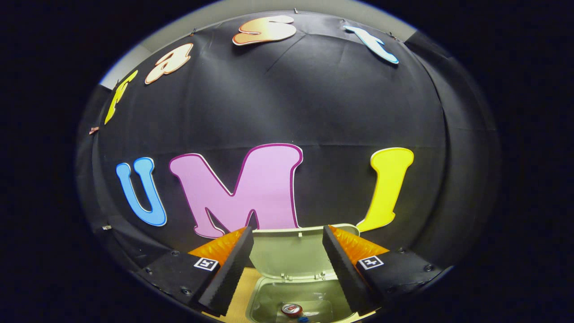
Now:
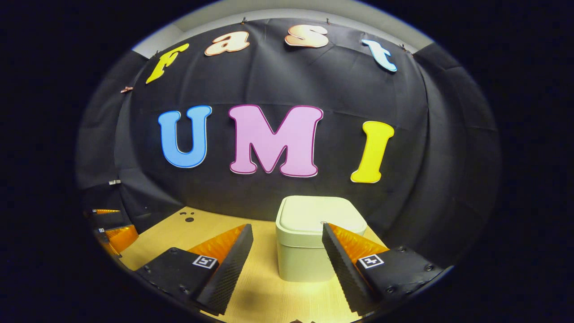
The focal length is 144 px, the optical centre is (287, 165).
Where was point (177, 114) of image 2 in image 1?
[128, 167]
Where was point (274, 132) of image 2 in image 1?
[231, 192]
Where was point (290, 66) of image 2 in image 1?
[241, 77]
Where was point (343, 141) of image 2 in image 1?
[342, 190]
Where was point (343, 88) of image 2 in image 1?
[332, 99]
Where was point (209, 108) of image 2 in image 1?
[150, 161]
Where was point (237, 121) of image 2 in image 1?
[182, 180]
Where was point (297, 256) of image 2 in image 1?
out of view
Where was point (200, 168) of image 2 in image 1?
[168, 226]
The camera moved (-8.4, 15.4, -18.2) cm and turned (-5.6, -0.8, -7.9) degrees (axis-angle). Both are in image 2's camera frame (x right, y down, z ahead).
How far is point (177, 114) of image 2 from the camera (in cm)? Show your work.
In image 1: (128, 167)
Lens distortion: too large to triangulate
Depth ≈ 43.4 cm
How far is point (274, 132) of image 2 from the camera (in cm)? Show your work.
In image 1: (231, 192)
Lens distortion: too large to triangulate
Depth ≈ 49.8 cm
